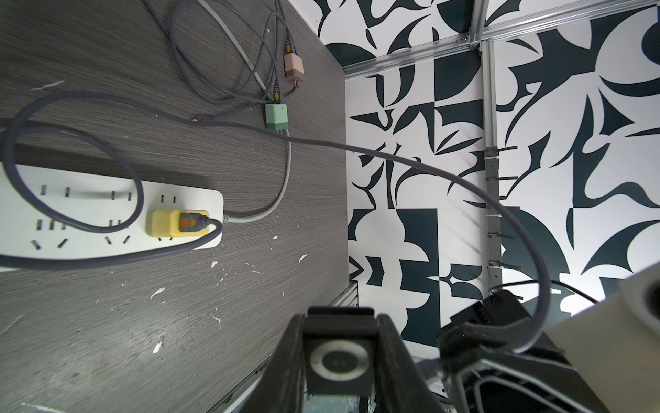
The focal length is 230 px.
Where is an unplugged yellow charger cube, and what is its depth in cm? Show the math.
Position in the image: (168, 222)
Edges: (177, 209), (177, 236)
Size in the image = 236 - 209 = 27 px
Real size ≈ 2.5 cm
Depth = focal length * real size / size in the image = 230 * 2.5 / 27 = 21.3 cm
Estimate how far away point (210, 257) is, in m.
0.336
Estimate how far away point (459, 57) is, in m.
0.724
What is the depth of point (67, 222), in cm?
18.6
